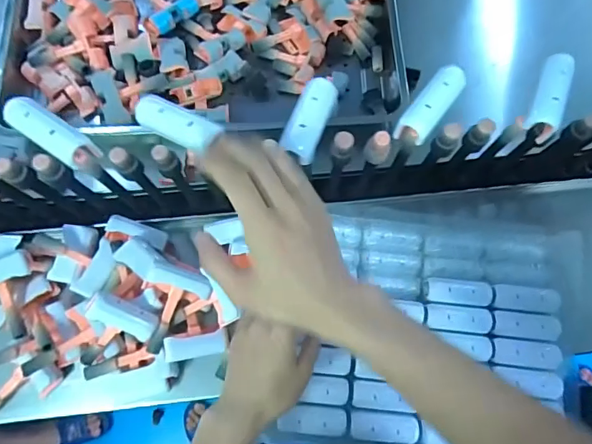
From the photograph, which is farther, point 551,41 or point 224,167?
point 551,41

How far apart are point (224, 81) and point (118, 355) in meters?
0.423

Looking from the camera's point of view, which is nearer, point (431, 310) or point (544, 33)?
point (431, 310)

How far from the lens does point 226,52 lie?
2.289 ft

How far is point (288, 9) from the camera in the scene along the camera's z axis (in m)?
0.736

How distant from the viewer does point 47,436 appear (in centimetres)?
130.5

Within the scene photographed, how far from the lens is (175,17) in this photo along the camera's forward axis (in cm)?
70.0

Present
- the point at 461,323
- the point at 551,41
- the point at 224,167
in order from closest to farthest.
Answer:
1. the point at 224,167
2. the point at 461,323
3. the point at 551,41

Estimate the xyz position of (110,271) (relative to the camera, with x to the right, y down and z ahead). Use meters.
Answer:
(-0.241, 0.064, 0.596)

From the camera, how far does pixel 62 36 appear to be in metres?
0.700

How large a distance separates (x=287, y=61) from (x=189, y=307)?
40.3cm

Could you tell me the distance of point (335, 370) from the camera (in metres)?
0.513

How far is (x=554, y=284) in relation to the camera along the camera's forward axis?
55.3 cm

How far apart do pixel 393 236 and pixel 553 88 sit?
25.0 centimetres

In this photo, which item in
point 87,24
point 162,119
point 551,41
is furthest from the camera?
point 551,41

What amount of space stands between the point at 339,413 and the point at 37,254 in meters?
0.446

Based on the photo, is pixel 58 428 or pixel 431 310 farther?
pixel 58 428

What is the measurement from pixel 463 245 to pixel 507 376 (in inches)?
6.51

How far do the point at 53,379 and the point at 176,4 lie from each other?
559 millimetres

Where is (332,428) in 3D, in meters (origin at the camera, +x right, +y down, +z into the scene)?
(0.042, 0.231, 0.500)

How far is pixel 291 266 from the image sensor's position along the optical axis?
32.3 cm

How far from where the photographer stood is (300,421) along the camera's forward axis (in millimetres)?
494

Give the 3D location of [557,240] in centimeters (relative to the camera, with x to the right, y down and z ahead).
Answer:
(33.8, 2.4, 56.5)
